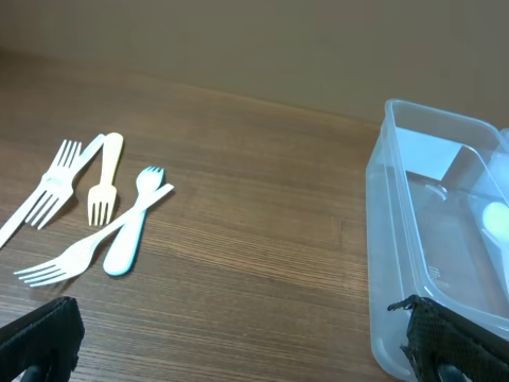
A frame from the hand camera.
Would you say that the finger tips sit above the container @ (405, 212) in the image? no
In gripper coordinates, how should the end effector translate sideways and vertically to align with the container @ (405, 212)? 116 millimeters right, then 51 millimeters down
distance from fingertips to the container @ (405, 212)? 193 millimeters
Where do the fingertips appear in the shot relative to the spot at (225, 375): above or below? above
